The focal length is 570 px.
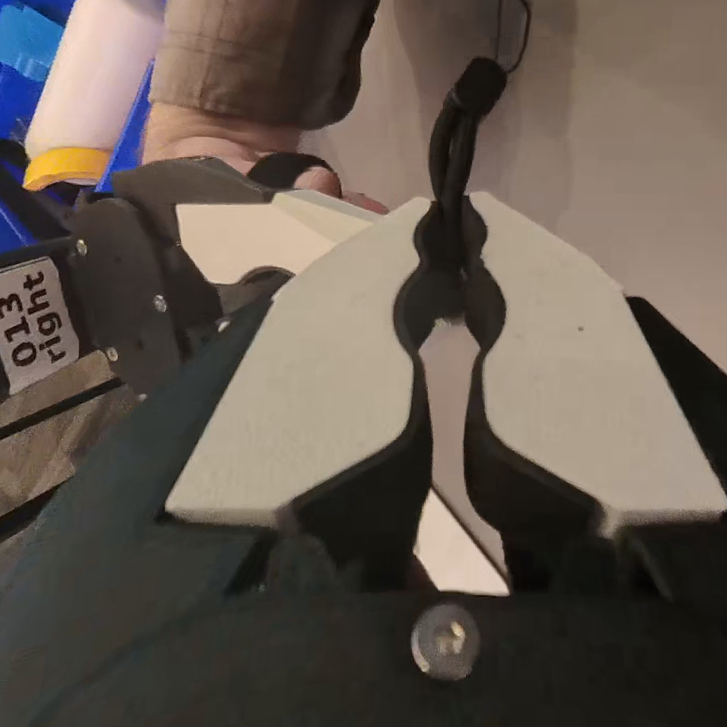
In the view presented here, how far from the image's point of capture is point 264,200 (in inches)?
6.23

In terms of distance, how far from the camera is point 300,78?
0.800 ft

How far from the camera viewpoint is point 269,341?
9.0 cm

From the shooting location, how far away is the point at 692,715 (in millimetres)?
48

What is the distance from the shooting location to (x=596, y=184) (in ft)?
1.03

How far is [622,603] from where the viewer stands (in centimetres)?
5.4

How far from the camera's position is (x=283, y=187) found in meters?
0.17

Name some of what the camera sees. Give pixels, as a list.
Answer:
- thin black looped cord (459,129)
